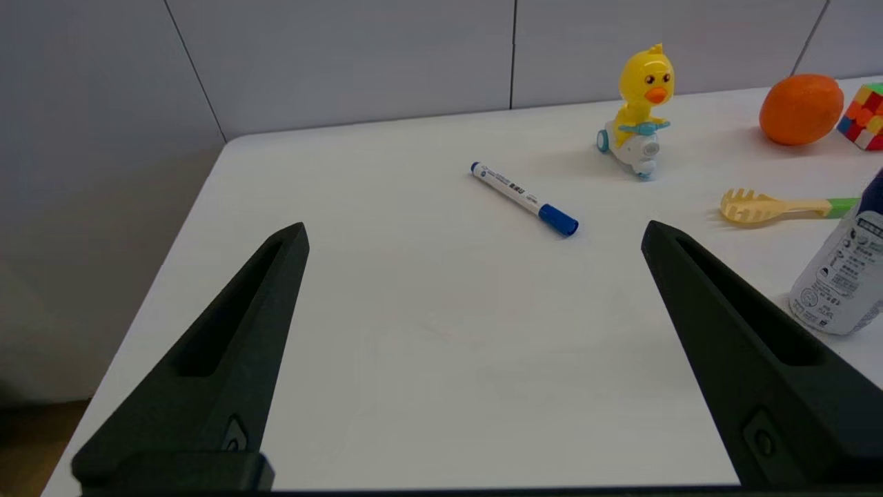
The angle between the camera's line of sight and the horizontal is 42°.
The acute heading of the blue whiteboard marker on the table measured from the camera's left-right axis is 53°.
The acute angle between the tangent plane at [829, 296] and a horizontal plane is 87°.
